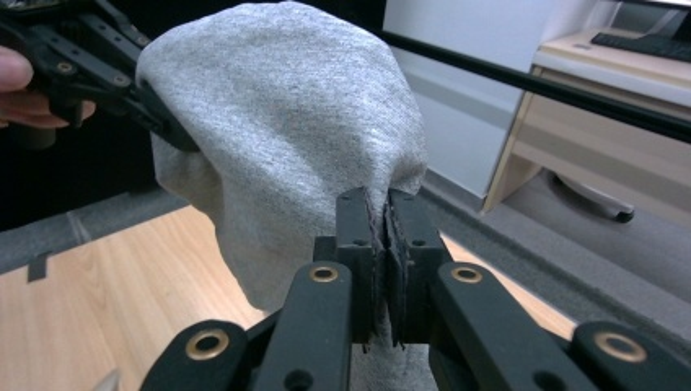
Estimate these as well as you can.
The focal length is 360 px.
1. Is the spot at pixel (646, 144) farther from the camera than the spot at pixel (567, 258), or is it the other way around?
The spot at pixel (567, 258)
2. does the camera sit more than 6 centimetres from the cloth seen at (292, 139)
(yes/no)
Yes
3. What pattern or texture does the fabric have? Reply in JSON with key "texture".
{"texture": "heathered, speckled"}
4. What is the depth value of the spot at pixel (515, 52)? Don't use digits.
One hundred twenty-five centimetres
5. Please compute the straight-line distance between the cloth seen at (292, 139) and the spot at pixel (272, 209). Don't use digits.
Three centimetres
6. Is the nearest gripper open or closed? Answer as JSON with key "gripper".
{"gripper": "closed"}
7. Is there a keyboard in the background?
Yes, at the top right.
